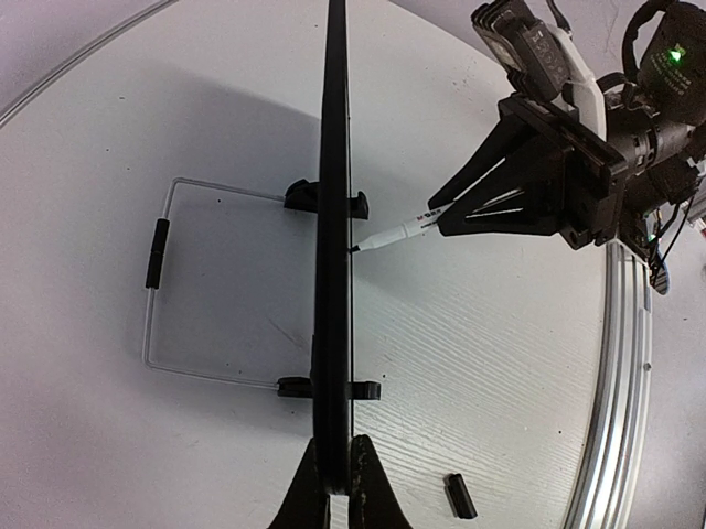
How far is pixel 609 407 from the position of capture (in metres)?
0.321

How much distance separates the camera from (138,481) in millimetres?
199

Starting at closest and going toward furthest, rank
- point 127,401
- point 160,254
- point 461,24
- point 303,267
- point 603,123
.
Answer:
point 603,123
point 127,401
point 160,254
point 303,267
point 461,24

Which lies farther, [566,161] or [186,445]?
[186,445]

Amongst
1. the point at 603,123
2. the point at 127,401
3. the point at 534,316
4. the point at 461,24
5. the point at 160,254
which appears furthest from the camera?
the point at 461,24

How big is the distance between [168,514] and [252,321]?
0.516 feet

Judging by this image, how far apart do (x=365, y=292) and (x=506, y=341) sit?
14.7cm

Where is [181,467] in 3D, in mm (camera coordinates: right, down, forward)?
(-110, 143, 213)

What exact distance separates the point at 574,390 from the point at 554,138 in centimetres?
28.3

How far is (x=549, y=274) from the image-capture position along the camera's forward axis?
38.0cm

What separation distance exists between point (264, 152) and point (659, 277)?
0.591m

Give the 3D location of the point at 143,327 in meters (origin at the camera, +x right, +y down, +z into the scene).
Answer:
(-0.146, 0.051, 0.245)

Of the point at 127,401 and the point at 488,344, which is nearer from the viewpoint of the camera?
the point at 127,401

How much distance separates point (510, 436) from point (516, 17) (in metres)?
0.318

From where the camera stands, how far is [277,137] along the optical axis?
350 mm

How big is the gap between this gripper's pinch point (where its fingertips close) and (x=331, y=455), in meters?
0.032

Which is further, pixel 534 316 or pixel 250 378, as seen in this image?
pixel 534 316

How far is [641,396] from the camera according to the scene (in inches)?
13.25

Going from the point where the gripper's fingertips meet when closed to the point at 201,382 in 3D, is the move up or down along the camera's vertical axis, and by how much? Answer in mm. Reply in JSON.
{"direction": "down", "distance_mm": 36}

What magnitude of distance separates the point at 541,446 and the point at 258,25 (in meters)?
0.588

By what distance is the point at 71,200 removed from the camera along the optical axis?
0.265 metres

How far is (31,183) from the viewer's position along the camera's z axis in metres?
0.258

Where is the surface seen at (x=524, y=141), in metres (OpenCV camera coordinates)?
(0.108, -0.069, 0.199)

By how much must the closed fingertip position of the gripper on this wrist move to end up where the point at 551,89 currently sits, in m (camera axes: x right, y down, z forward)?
(0.101, -0.134, 0.058)

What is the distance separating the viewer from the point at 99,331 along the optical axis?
0.765 feet

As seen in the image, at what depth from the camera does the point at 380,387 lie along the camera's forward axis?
270 millimetres

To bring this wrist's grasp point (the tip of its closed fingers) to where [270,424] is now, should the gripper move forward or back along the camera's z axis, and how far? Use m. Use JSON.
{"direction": "forward", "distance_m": 0.150}
